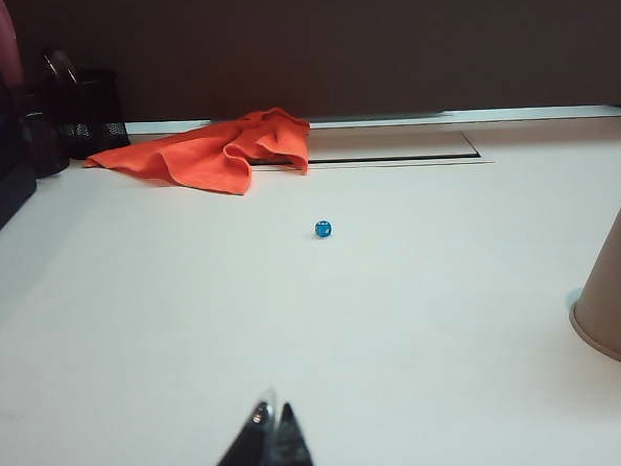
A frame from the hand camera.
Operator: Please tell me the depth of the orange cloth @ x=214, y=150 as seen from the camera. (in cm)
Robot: 59.9
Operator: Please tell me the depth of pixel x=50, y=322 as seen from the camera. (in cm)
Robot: 35.0
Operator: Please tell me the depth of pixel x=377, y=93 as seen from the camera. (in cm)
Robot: 66.6
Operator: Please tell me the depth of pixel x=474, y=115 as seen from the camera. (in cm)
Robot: 71.7
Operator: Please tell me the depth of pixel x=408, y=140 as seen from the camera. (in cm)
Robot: 64.7
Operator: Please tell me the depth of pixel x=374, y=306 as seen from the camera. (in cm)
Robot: 34.7
